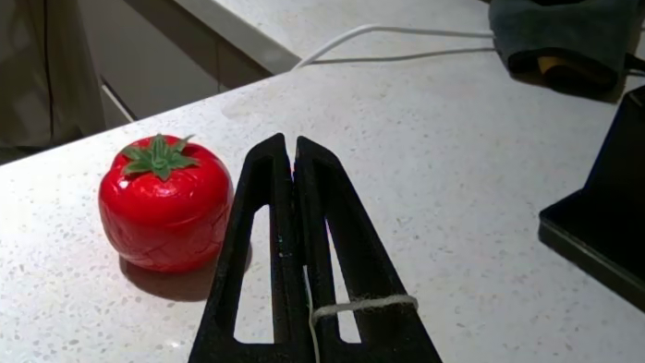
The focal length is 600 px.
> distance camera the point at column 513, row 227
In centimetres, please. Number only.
38.5
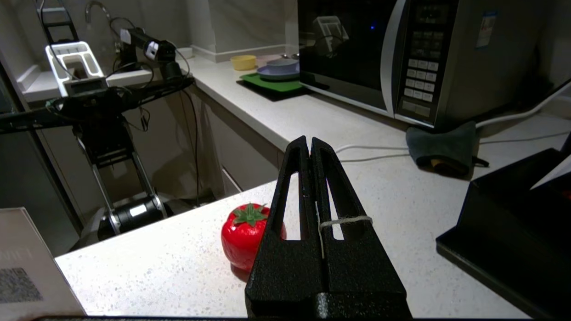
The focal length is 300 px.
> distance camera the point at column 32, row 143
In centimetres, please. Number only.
130.7
